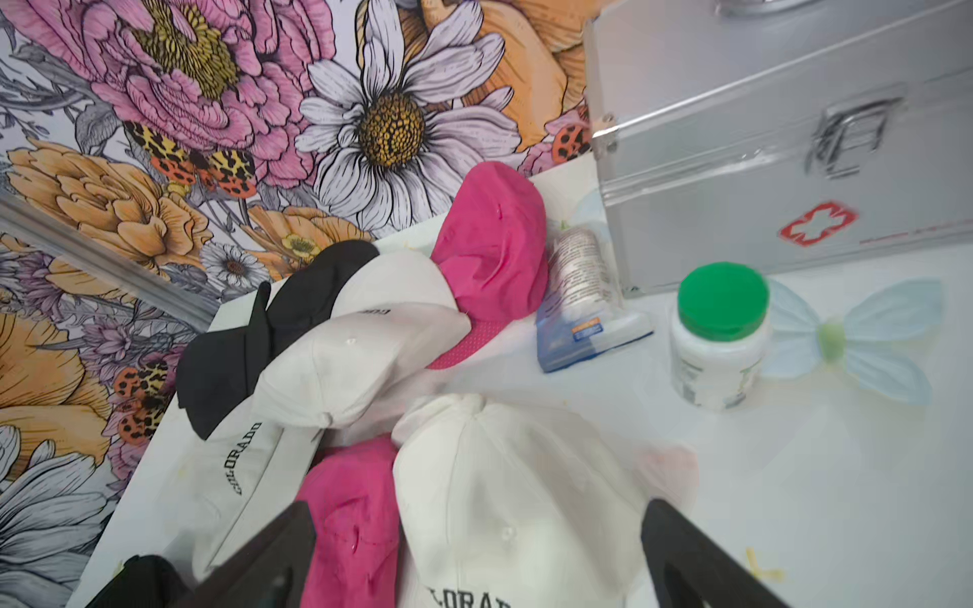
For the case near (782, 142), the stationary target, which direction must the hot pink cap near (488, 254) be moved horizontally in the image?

right

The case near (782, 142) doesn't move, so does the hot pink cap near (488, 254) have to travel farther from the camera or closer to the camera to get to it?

closer

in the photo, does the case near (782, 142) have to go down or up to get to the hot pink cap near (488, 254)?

down

